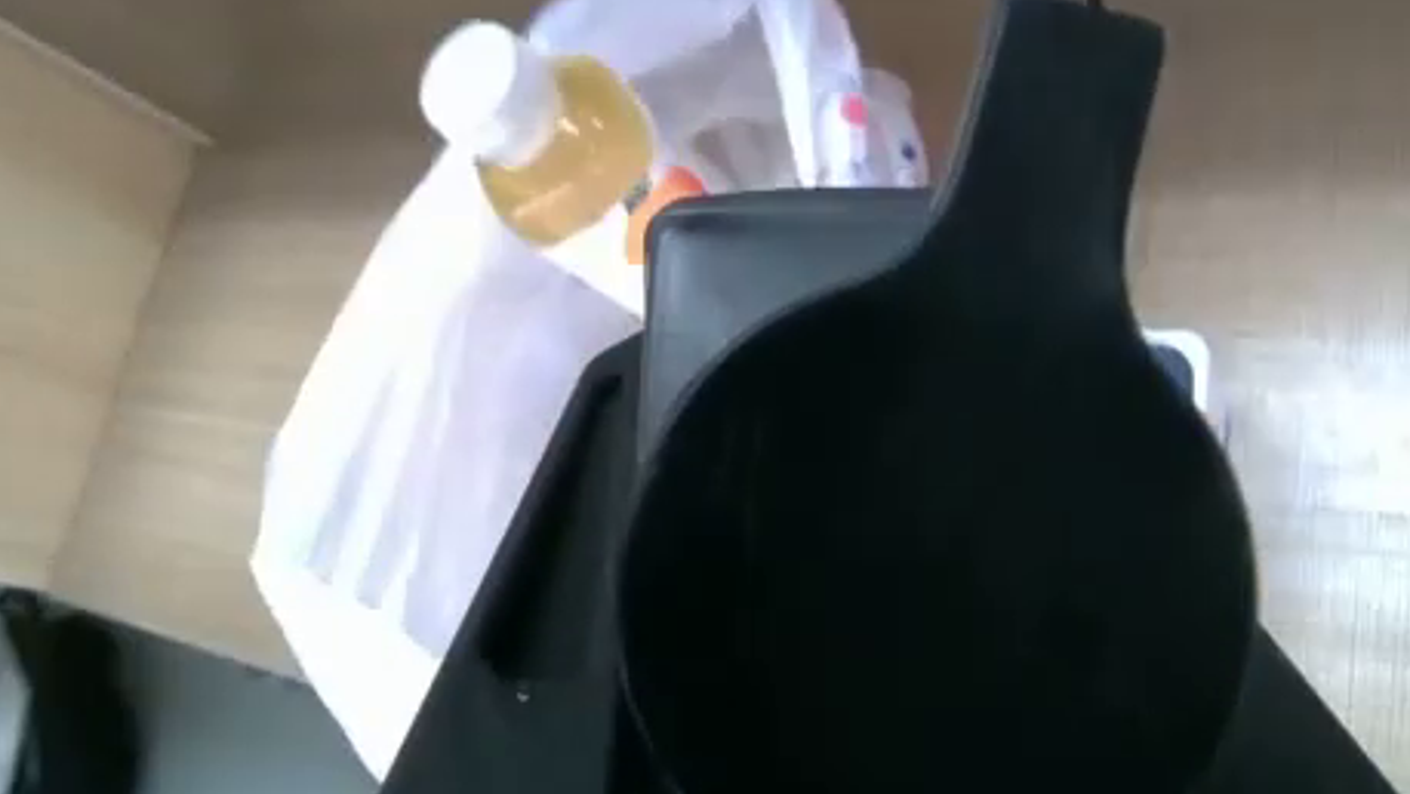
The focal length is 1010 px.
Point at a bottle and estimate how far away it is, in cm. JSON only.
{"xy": [537, 115], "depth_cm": 31.0}
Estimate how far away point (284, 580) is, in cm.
38.4
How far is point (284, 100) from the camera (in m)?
0.666
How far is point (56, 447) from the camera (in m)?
0.671
